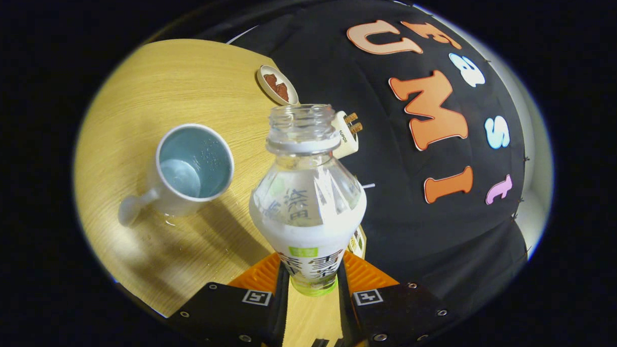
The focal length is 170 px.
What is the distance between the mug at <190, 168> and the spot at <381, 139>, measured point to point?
626 millimeters.

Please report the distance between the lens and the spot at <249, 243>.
225 millimeters.

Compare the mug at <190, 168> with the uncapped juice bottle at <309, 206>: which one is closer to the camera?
The uncapped juice bottle.

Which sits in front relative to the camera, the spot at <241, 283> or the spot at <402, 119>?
The spot at <241, 283>.

